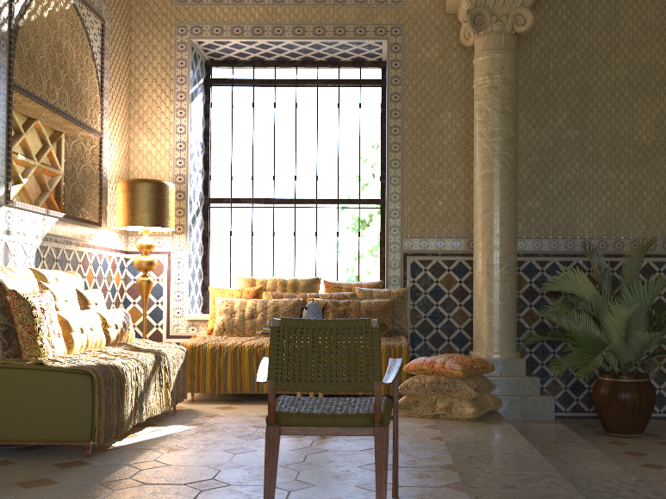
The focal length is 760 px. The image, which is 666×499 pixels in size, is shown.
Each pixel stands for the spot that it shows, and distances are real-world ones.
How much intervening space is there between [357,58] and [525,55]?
256cm

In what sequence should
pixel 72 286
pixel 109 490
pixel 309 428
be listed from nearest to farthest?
pixel 309 428 → pixel 109 490 → pixel 72 286

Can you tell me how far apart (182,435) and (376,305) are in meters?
3.56

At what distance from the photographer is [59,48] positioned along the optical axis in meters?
8.73

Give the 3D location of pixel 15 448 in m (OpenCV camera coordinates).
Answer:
(-2.72, 1.71, 6.66)

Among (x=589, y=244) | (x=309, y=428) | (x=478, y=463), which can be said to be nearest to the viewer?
(x=309, y=428)

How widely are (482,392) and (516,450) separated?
83.7 inches

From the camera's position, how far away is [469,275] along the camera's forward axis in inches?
420

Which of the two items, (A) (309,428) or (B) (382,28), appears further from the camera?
(B) (382,28)

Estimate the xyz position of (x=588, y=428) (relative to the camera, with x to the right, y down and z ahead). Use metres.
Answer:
(3.30, 2.32, 9.64)

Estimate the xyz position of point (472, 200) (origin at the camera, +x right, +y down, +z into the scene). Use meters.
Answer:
(1.98, -0.69, 10.74)

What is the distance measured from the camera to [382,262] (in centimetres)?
1171

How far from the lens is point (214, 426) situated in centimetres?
776

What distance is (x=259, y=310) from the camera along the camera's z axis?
10.0 meters

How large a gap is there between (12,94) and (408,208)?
5.32 m

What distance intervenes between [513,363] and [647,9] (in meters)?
5.45

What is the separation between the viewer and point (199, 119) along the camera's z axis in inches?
459

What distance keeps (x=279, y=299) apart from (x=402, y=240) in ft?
6.40

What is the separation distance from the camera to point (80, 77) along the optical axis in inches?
367

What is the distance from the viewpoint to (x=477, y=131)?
10008mm

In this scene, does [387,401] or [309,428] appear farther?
[387,401]

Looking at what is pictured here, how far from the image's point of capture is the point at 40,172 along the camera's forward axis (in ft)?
29.0

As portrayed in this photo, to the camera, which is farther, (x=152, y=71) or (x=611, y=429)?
(x=152, y=71)
